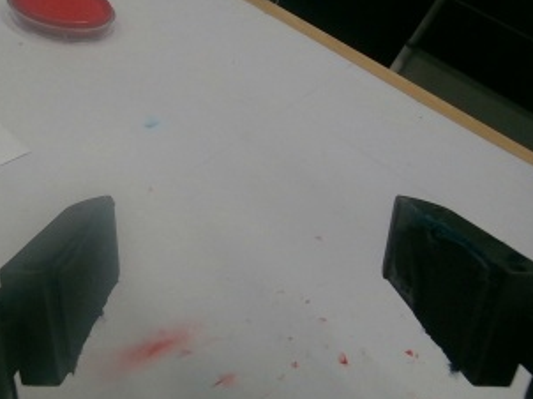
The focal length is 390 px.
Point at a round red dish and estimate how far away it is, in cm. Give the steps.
Position in the image: (64, 16)
Edges: (16, 16), (113, 16)
Span in the image = 113 - 16 = 97 px
Real span: about 7.1 cm
Distance = focal length * real span / span in the image = 390 * 7.1 / 97 = 28.5 cm
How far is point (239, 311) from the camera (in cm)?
17.9
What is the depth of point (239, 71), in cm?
33.5
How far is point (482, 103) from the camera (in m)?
1.485
